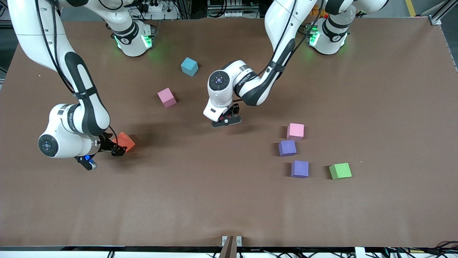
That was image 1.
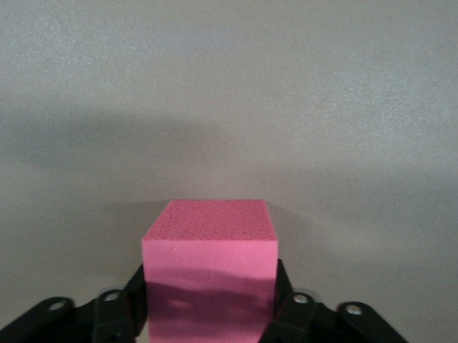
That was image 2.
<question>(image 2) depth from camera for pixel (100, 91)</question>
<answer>About 16.3 centimetres.</answer>
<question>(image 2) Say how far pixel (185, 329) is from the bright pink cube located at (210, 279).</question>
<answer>Close to 3.0 centimetres.</answer>
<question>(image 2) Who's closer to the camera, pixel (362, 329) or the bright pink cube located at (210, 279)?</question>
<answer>Pixel (362, 329) sits closer.</answer>
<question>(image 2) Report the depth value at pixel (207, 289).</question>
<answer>Around 12.7 centimetres.</answer>
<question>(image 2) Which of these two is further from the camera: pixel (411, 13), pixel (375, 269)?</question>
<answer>Farther: pixel (375, 269)</answer>
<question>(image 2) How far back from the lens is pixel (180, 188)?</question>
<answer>I'd say 17.3 centimetres.</answer>
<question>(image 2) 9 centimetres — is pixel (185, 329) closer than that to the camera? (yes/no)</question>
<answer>no</answer>
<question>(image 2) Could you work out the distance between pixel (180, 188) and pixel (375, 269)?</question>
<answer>Around 13.7 centimetres.</answer>
